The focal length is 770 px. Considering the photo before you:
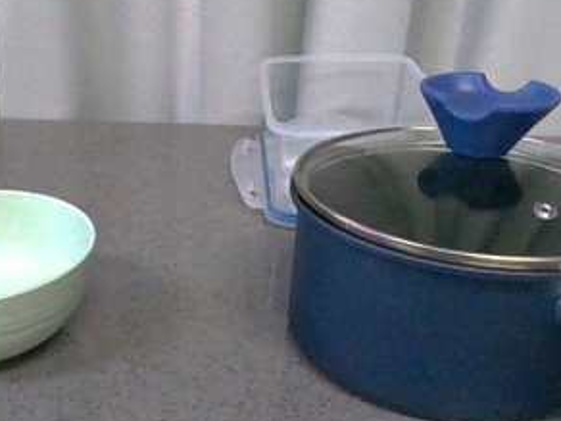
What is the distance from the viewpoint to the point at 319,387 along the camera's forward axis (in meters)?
0.380

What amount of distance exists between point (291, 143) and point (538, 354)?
238 mm

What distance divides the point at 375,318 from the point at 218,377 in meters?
0.087

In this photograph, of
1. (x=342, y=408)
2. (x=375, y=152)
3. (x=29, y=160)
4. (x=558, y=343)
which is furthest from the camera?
(x=29, y=160)

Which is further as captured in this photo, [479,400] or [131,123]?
[131,123]

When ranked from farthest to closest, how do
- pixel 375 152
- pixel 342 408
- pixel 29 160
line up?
1. pixel 29 160
2. pixel 375 152
3. pixel 342 408

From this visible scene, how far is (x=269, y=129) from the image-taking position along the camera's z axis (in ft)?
1.821

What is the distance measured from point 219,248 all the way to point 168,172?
147mm

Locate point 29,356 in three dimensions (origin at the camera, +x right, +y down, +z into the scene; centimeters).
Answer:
(-13.0, 7.5, 38.0)

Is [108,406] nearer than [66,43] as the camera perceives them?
Yes

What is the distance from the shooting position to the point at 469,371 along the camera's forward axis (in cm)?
34.6

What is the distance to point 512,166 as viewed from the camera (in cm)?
40.9

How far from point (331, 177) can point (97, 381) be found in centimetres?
15.4

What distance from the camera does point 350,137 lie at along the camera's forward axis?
449 millimetres

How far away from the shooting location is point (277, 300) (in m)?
0.457

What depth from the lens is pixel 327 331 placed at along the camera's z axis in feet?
1.235

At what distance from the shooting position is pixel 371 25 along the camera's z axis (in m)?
0.736

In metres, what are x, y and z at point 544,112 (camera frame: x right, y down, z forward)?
(0.113, -0.041, 0.363)

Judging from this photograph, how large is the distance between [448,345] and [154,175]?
0.356m

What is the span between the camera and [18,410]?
0.339 metres

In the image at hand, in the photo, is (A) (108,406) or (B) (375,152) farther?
(B) (375,152)

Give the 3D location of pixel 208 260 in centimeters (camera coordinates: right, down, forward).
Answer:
(-4.7, 3.3, 50.2)

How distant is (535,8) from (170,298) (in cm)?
47.3
